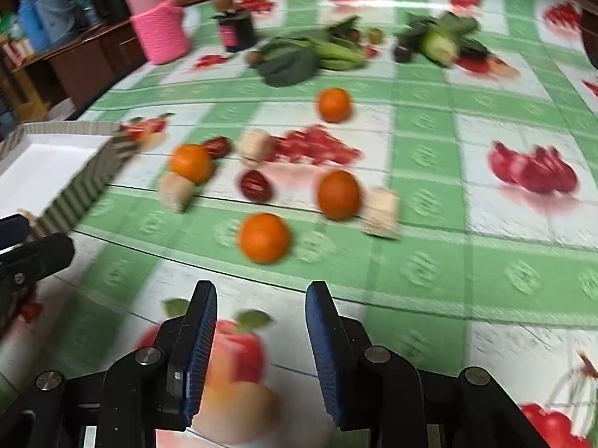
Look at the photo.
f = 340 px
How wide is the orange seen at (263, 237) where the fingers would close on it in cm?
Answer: 3.1
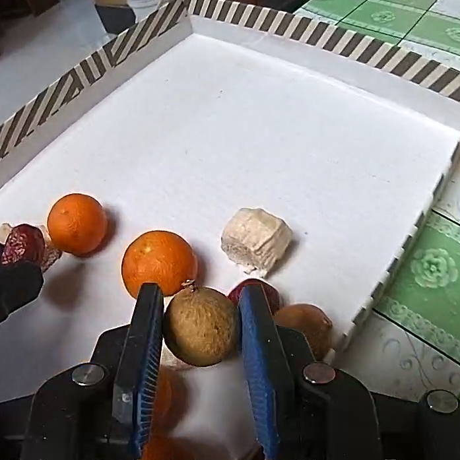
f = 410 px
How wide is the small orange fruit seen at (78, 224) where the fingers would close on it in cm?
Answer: 3.0
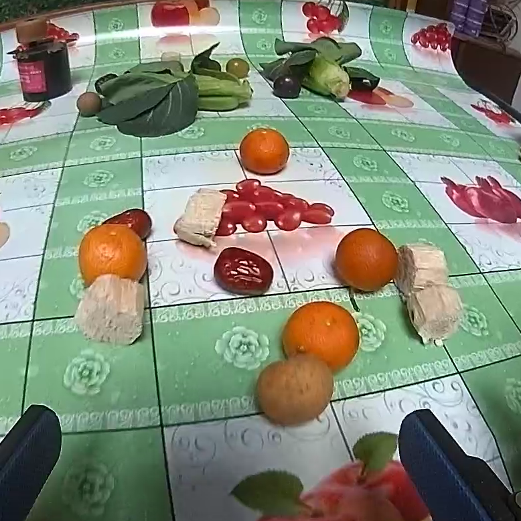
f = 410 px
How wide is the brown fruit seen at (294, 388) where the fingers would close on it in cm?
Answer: 2.9
